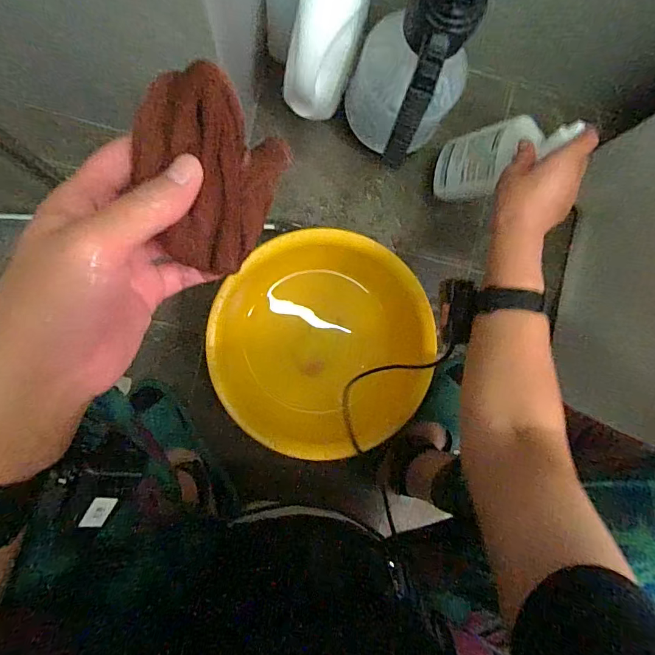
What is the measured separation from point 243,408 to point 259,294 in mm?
169

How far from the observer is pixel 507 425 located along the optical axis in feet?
1.179

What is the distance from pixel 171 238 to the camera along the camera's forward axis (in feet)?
0.729

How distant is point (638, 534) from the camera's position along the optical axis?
32.6cm

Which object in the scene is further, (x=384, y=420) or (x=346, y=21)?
(x=384, y=420)

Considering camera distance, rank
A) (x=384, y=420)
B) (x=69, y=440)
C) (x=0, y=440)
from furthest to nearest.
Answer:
(x=384, y=420) → (x=69, y=440) → (x=0, y=440)

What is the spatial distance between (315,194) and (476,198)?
0.251 meters

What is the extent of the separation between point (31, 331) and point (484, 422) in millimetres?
334

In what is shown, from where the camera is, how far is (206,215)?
0.218m

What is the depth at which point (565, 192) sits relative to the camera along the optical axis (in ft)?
1.439

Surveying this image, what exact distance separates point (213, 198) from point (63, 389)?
114mm

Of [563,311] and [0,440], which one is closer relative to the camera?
[0,440]

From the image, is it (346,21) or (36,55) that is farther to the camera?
(346,21)

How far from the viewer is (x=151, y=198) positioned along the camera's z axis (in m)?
0.189

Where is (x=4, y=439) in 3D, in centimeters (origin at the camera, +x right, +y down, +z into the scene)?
(-14.2, 4.9, 19.0)

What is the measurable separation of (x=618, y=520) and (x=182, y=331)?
0.660m

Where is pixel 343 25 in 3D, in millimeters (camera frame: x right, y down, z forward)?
(18, -330, 472)

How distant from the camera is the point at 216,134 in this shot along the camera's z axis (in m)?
0.211

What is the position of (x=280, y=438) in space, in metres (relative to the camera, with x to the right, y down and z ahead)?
(-0.065, 0.154, 0.597)

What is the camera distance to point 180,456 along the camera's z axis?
615 millimetres

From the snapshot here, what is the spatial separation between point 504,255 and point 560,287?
378 millimetres

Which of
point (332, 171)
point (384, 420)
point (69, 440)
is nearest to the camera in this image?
point (69, 440)

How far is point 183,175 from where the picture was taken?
199mm
